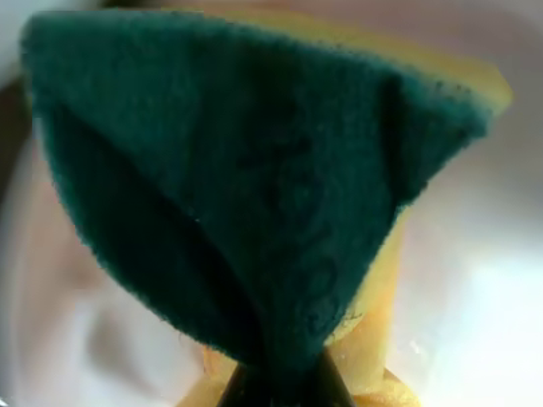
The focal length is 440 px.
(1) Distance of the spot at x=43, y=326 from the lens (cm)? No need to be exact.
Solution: It's roughly 13 centimeters from the lens.
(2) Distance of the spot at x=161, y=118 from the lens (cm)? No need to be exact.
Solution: It's roughly 9 centimeters from the lens.
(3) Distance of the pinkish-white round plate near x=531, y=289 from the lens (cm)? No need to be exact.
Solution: It's roughly 13 centimeters from the lens.
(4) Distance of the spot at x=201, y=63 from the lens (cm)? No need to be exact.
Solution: It's roughly 9 centimeters from the lens.
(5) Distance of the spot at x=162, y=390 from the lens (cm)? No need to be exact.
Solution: It's roughly 14 centimeters from the lens.
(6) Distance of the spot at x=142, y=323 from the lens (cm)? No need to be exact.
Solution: It's roughly 13 centimeters from the lens.
